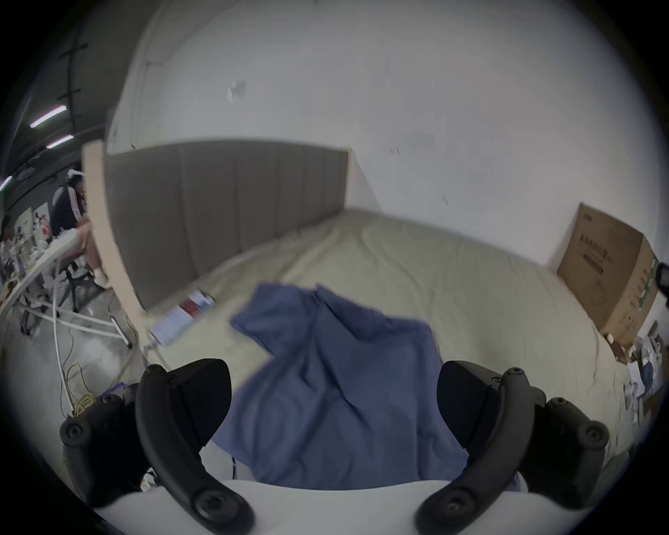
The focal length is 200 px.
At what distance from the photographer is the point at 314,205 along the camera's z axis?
853 millimetres

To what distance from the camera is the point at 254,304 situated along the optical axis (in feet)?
1.184

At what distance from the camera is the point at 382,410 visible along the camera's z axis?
0.211 metres

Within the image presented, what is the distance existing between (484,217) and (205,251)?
1.284m

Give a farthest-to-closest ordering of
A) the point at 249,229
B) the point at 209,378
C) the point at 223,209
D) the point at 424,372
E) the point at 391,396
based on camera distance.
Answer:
the point at 249,229
the point at 223,209
the point at 424,372
the point at 391,396
the point at 209,378

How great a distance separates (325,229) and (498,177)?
0.986 metres

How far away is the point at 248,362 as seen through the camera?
25.8 cm

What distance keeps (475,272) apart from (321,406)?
2.135 feet

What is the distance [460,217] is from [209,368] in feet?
4.029

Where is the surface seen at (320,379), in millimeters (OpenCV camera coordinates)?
(-19, 151, 241)

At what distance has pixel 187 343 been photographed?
26.0 cm

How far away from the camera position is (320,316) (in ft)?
1.109

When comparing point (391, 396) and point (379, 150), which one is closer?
point (391, 396)

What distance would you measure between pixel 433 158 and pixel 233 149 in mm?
984

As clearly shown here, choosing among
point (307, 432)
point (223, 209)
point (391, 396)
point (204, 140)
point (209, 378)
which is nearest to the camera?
point (209, 378)

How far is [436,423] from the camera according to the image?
188 millimetres

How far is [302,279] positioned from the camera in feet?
1.544

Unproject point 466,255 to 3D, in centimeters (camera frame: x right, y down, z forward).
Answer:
(54.6, -5.5, 70.7)

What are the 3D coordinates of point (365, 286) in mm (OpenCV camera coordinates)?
(72, 43, 465)

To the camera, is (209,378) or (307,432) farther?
(307,432)

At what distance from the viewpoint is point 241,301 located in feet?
1.222

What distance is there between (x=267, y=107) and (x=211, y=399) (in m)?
1.734

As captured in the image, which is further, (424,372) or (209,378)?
(424,372)
